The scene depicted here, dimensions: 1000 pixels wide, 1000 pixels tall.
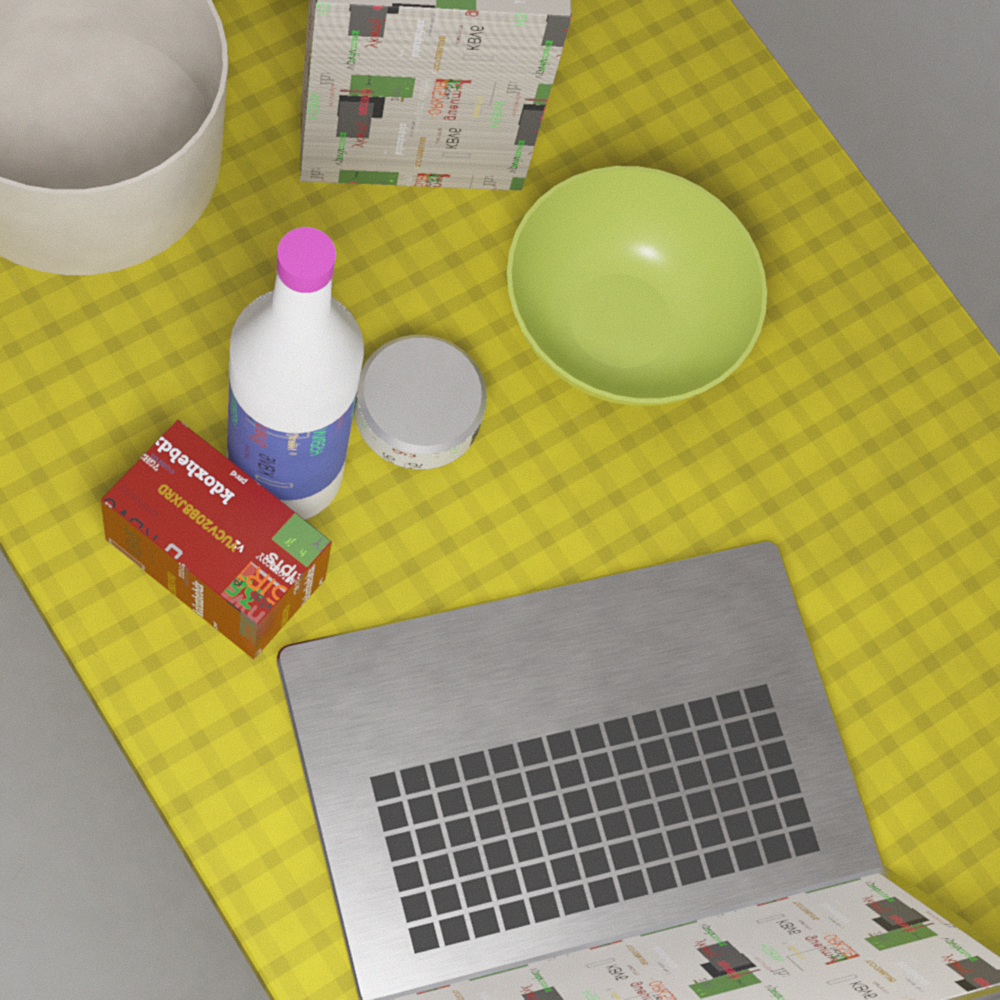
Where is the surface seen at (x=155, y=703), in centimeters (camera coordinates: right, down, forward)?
(-21.4, 12.6, 129.7)

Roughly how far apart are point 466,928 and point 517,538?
25.9cm

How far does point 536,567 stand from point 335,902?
10.07 inches

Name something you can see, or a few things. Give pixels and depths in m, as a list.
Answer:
- bowl (636, 285): 1.442 m
- can (420, 402): 1.355 m

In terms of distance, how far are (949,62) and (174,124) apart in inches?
53.06

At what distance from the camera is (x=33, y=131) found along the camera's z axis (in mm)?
1423

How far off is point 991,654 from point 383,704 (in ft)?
1.335

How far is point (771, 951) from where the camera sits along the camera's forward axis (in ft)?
3.956

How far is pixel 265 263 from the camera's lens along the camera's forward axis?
4.643 ft

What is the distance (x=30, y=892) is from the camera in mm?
2023

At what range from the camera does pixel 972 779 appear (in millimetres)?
1350

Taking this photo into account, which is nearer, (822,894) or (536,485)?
(822,894)

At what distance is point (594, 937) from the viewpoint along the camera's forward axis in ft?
4.163

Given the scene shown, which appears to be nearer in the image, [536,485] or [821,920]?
[821,920]

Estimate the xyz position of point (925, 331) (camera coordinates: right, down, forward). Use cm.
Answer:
(29.8, -11.8, 146.5)

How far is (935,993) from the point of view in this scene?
1113mm

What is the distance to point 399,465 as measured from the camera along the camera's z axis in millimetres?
1370
